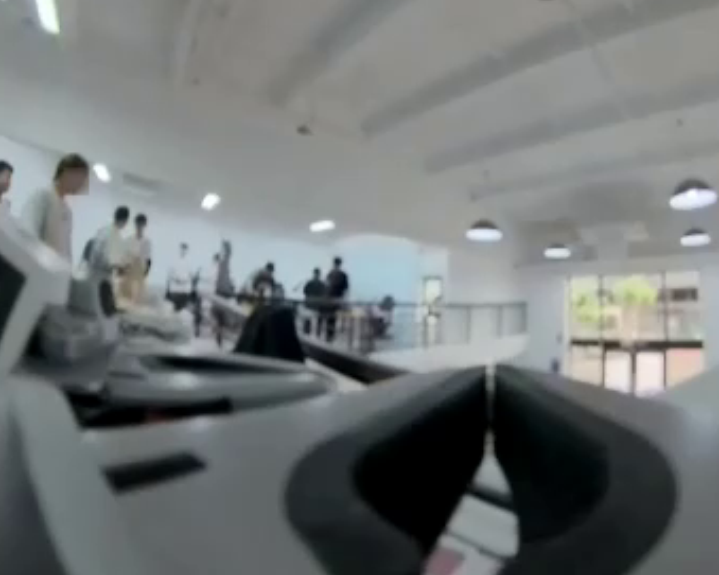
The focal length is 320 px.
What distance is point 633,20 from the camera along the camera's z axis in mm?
1413

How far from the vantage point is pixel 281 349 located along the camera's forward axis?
0.924 metres

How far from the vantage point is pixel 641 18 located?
1345 mm

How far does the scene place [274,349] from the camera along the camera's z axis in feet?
3.000
